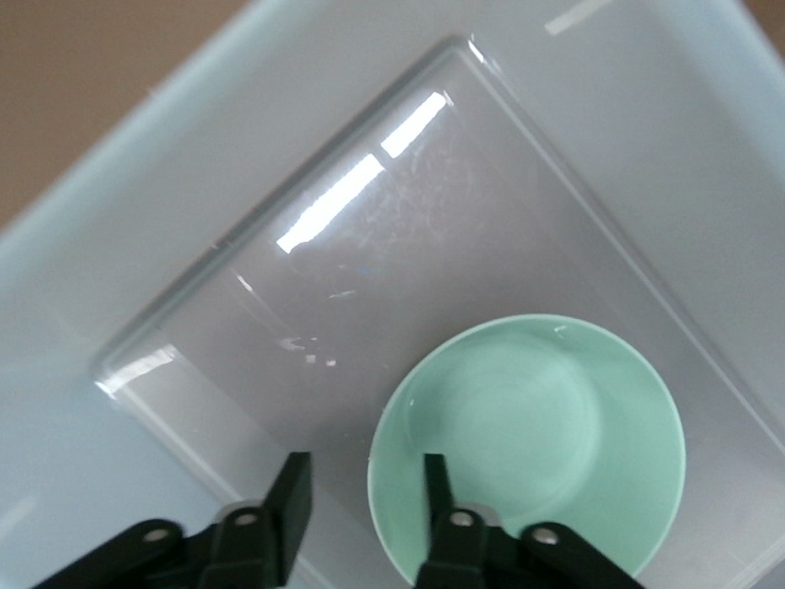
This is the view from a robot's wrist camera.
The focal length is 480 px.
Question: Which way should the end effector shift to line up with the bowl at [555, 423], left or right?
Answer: right

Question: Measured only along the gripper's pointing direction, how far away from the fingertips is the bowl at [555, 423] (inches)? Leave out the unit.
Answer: 2.3

